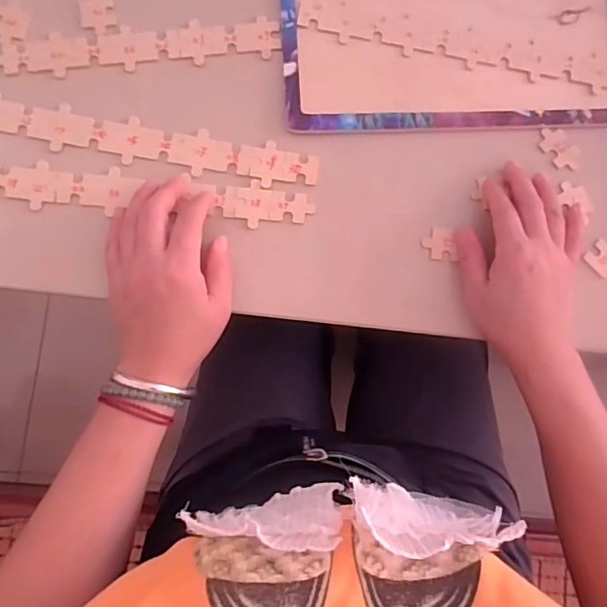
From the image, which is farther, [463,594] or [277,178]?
[277,178]

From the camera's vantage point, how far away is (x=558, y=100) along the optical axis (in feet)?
1.33

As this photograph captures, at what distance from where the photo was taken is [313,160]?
40.2cm

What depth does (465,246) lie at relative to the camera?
0.38 meters

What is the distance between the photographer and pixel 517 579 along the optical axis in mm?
237

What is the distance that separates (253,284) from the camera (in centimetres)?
39.3

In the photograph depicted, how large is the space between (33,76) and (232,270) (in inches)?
8.77

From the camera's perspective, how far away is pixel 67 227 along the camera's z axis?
39.4cm

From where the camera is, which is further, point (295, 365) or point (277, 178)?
point (295, 365)

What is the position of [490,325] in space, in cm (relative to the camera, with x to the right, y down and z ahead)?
(14.0, 1.6, 36.7)

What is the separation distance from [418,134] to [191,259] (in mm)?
207

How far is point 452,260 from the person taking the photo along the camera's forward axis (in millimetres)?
395

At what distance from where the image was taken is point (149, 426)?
348 millimetres

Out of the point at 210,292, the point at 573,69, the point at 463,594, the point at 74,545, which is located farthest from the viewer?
the point at 573,69

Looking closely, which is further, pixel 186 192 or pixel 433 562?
pixel 186 192

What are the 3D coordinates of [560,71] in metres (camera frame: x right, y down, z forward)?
(0.218, -0.197, 0.408)

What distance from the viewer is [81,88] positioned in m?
0.41

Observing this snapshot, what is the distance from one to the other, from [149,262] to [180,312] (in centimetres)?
4.1

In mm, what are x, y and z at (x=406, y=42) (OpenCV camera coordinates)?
(87, -218, 410)

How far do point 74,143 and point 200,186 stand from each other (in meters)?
0.10

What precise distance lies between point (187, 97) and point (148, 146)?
51 millimetres

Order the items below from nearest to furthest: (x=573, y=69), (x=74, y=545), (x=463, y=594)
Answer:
(x=463, y=594) < (x=74, y=545) < (x=573, y=69)

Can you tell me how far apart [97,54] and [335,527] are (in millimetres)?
395
